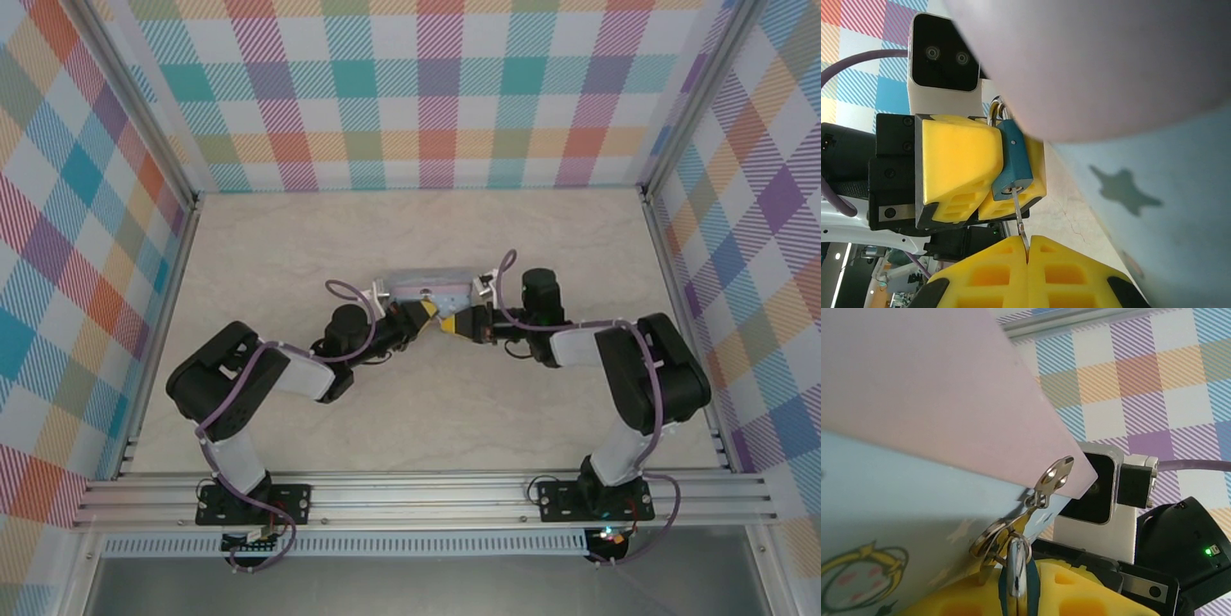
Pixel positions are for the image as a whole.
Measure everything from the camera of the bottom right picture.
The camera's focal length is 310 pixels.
Query: What's the depth to the point at (1167, 512) (centimeters)? Number only.
Result: 23.8
Query: what is distance of the pale-blue cartoon tin near (861, 515) to the camera
[centimeters] Number only.
Result: 4.1
Query: What depth does the camera see the point at (1044, 464) at (centimeters)? Number only.
Result: 7.8
Query: How much larger is the depth of the point at (988, 558) than that of the point at (982, 458) (centimeters)? Number only.
Result: 2.5
Query: How far into the scene is the point at (1019, 528), counting from the camera (centimeters)? Number only.
Result: 8.9
